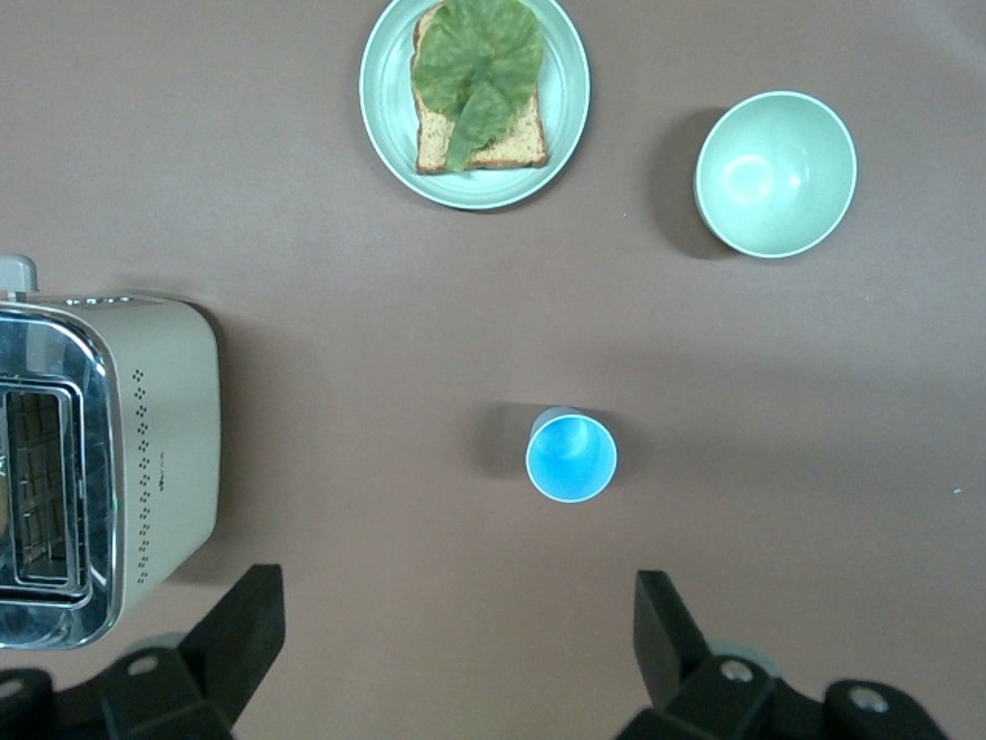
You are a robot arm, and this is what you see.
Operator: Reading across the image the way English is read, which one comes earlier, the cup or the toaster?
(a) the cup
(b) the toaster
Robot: b
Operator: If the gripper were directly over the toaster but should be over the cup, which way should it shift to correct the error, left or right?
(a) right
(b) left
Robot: a
